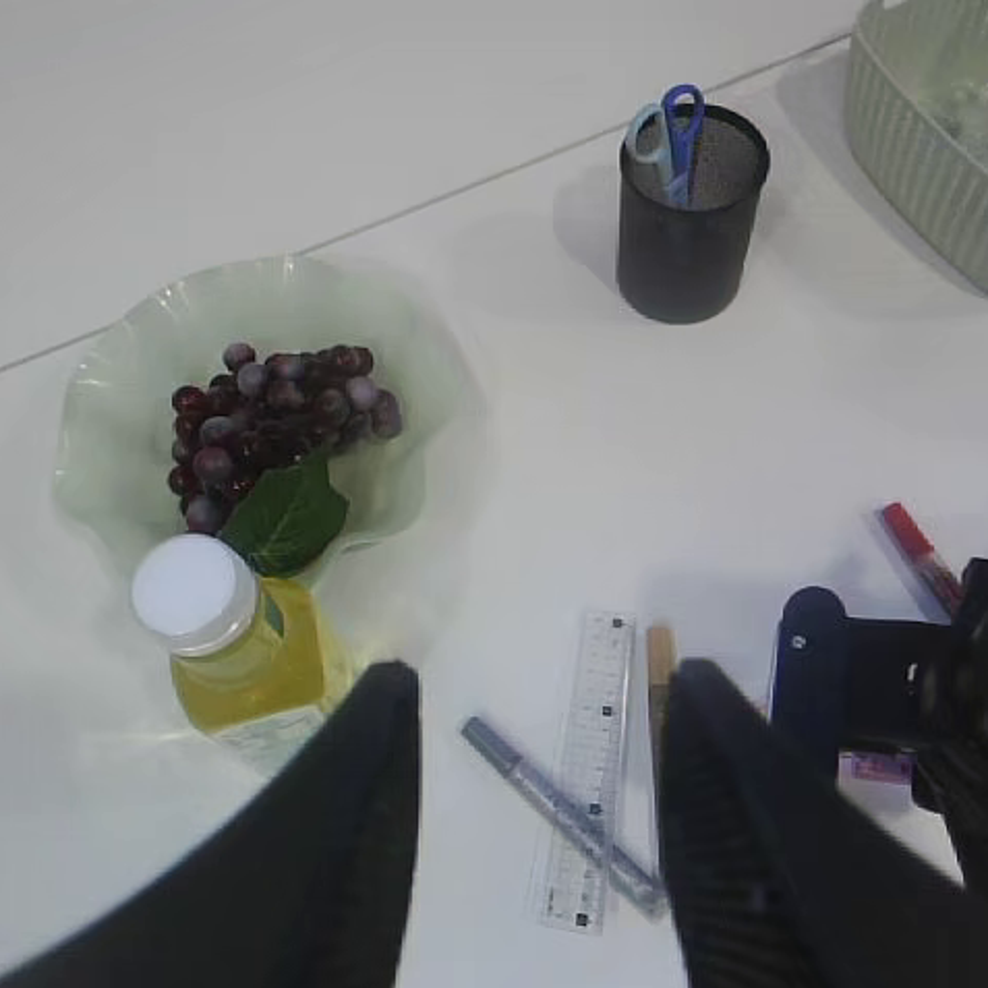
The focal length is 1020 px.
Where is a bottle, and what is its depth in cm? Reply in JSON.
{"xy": [233, 653], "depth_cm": 37.4}
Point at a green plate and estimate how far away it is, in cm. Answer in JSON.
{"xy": [108, 396], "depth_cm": 59.0}
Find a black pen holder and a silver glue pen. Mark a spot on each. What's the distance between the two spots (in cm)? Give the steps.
Black pen holder: at (690, 218), depth ≈ 55.4 cm
Silver glue pen: at (551, 796), depth ≈ 50.6 cm
Gap across the image ≈ 30.8 cm
Depth gap = 55.4 − 50.6 = 4.8 cm
Total distance = √(gap across the image² + depth gap²) = √(30.8² + 4.8²) = 31.2 cm
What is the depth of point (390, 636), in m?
0.56
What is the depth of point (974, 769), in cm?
36.6
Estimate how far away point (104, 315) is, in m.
0.67
